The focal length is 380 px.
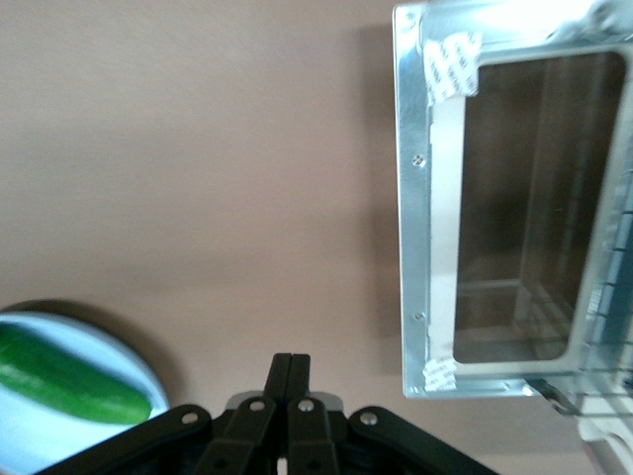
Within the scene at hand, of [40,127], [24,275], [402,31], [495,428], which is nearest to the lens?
[402,31]

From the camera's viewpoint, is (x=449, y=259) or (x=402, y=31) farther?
(x=449, y=259)

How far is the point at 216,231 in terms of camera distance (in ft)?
0.991

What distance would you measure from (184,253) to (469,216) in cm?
22.9

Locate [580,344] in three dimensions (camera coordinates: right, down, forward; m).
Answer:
(0.200, 0.082, 0.291)

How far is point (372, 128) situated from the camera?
0.266m

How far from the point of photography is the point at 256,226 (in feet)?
0.983

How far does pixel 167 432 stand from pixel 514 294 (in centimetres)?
30.5

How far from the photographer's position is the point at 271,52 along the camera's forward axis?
9.73 inches

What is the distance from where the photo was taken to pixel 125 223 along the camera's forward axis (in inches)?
11.84

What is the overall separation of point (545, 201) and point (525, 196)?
0.016m

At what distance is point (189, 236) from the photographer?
30.5 cm

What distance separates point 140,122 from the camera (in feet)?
0.879

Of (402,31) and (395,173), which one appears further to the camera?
(395,173)

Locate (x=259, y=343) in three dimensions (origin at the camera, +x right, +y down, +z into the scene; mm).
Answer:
(-56, 97, 350)

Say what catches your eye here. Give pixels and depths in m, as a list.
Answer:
- plate (128,358): 0.342 m

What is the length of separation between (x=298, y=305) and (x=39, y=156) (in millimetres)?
229

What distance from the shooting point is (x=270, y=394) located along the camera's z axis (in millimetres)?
117
